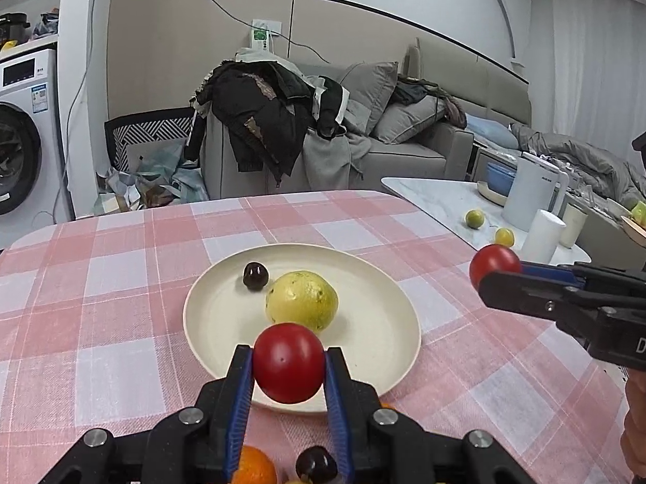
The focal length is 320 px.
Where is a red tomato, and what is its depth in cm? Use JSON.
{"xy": [289, 358], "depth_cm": 10.8}
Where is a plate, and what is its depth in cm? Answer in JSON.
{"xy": [375, 327], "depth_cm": 27.9}
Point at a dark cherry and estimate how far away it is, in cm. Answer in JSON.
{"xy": [315, 465], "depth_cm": 15.8}
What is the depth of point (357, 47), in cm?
160.1
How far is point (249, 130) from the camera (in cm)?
95.9
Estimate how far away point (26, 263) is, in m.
0.309
